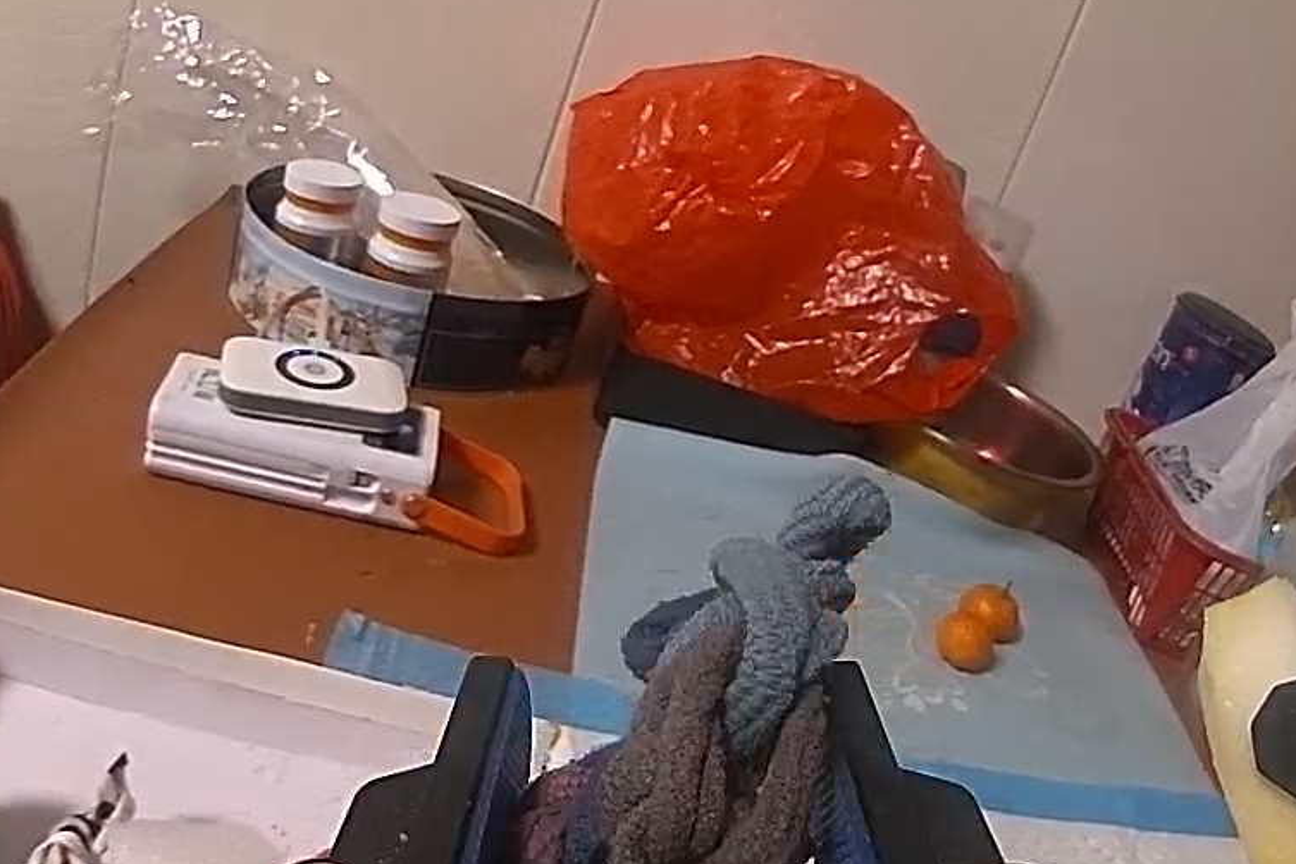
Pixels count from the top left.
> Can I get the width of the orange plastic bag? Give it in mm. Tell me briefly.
Just about 244 mm.
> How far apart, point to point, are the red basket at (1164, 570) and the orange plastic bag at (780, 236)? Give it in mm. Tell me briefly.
I get 350 mm.
